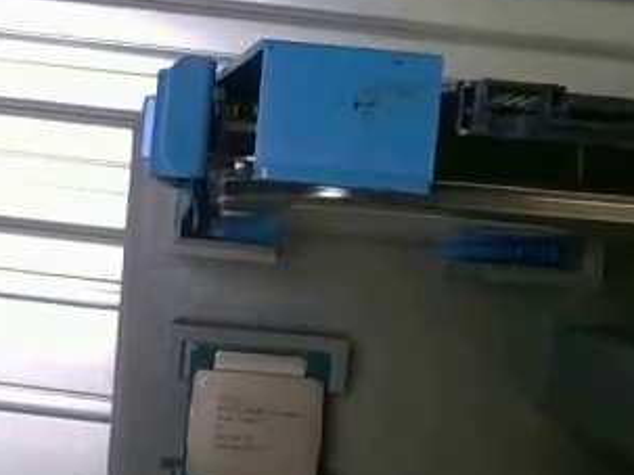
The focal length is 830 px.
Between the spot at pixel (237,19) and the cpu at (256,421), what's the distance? Roughly 13.3 cm.
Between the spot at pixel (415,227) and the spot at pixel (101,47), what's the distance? Roughly 12.1 cm.
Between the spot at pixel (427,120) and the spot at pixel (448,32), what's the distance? Roughly 17.5 cm.
